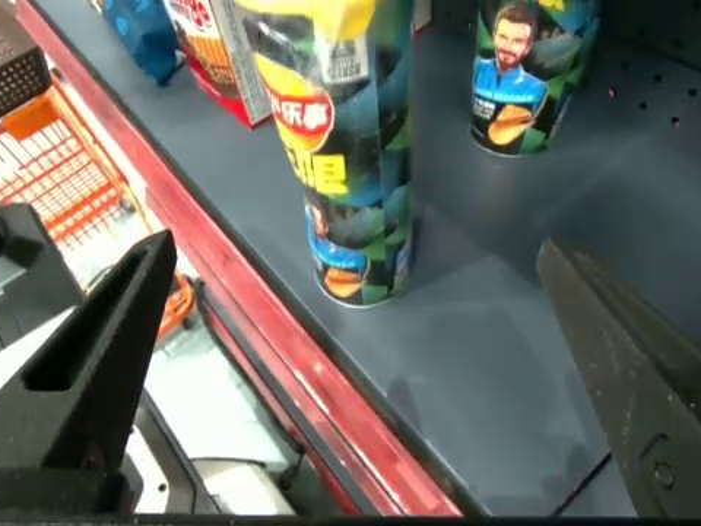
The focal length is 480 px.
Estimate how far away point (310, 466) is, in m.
1.017
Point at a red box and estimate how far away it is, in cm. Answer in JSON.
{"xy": [219, 81], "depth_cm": 41.5}
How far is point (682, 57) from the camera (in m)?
0.321
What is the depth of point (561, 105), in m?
0.338
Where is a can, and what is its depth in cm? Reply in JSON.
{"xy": [538, 34], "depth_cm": 29.7}
